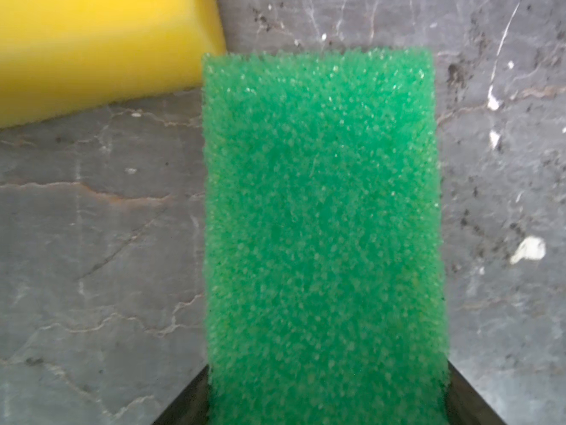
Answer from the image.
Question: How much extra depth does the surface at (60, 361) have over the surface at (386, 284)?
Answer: 3.6 cm

